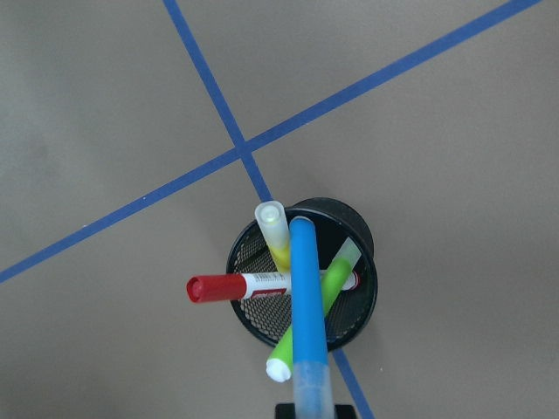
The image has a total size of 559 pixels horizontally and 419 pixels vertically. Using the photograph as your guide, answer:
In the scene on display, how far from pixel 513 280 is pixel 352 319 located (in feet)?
0.455

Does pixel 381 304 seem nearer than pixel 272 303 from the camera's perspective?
No

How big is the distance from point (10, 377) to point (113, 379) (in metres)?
0.136

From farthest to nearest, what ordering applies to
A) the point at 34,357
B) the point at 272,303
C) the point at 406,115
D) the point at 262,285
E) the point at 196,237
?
the point at 34,357, the point at 196,237, the point at 406,115, the point at 272,303, the point at 262,285

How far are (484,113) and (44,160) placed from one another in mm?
392

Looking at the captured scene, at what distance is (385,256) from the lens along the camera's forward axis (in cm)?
32.3

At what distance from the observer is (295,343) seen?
169mm

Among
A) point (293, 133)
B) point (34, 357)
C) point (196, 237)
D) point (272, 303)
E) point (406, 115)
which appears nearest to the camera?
point (272, 303)

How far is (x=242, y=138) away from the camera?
0.340 m

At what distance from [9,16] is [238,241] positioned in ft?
1.095

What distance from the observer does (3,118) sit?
1.309ft

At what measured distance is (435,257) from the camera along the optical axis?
313 millimetres

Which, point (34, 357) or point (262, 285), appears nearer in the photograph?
point (262, 285)

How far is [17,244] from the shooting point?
0.415 m

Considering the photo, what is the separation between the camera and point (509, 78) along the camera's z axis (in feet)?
0.935

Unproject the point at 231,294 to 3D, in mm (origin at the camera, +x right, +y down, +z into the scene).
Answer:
(-24, 43, 201)

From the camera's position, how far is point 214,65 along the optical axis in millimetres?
338

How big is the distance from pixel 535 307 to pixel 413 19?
23.2 centimetres

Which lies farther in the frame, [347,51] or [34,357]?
[34,357]

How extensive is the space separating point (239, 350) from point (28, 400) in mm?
264

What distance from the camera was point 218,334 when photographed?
37.0 centimetres

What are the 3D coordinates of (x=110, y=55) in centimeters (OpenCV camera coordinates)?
(-15.2, -13.7, 36.1)

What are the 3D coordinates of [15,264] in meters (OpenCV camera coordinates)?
(-0.276, 0.059, 0.419)
